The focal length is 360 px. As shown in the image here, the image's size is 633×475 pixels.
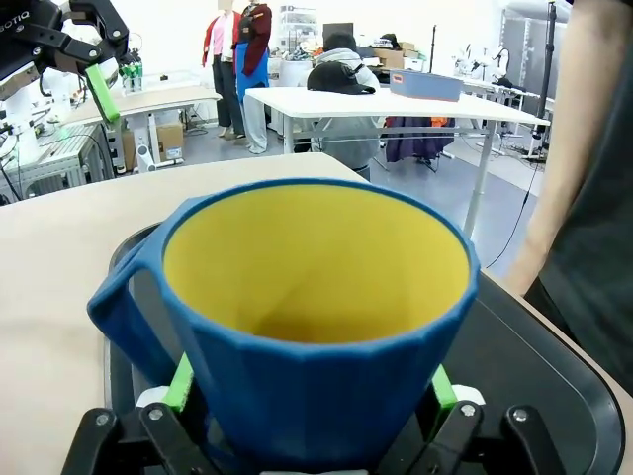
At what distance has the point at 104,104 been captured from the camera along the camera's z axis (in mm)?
163

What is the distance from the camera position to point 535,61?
409.1 centimetres

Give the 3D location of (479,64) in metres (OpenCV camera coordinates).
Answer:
(2.346, -2.611, 4.358)

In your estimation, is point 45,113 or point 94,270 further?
point 45,113

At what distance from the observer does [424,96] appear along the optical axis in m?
1.281

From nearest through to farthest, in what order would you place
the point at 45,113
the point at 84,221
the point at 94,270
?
1. the point at 94,270
2. the point at 84,221
3. the point at 45,113

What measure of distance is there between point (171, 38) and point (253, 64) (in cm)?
137.1

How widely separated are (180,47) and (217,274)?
4247 mm

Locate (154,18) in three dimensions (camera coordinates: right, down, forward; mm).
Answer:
(-1780, -2486, 3078)

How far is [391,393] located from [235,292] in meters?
0.066

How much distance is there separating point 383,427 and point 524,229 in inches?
99.40

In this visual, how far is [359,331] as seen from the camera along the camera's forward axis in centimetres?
12.5

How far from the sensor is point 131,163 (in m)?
2.686

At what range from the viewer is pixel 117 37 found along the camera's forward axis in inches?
6.26

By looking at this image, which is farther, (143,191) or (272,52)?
(272,52)

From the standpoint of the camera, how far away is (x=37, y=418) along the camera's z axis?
143mm

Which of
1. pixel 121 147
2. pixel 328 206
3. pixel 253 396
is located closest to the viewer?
pixel 253 396

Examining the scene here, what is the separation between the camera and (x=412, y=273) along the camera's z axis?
0.340 feet

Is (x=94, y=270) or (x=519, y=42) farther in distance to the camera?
(x=519, y=42)

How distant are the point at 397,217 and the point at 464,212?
8.072ft

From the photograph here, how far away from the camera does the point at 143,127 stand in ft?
3.875

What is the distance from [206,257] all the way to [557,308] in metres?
0.334

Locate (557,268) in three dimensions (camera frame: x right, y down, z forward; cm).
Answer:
(24.8, 2.4, 31.2)
